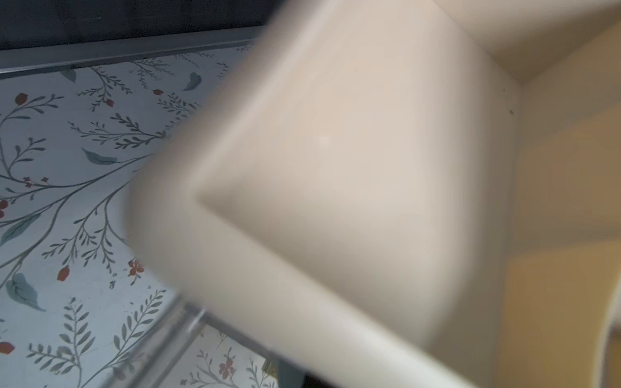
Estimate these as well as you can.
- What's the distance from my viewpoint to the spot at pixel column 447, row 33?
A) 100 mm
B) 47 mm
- A
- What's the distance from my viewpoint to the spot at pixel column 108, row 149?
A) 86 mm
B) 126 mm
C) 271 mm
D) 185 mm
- C
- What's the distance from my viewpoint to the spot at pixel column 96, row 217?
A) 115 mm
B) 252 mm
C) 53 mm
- B
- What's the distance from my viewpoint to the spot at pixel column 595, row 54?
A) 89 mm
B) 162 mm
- A
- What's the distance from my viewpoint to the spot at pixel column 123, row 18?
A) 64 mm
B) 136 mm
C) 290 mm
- C
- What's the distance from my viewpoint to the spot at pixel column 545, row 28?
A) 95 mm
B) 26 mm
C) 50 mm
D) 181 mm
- A
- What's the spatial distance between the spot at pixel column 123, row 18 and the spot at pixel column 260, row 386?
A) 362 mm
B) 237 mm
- A
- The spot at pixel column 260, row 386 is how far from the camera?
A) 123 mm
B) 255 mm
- B
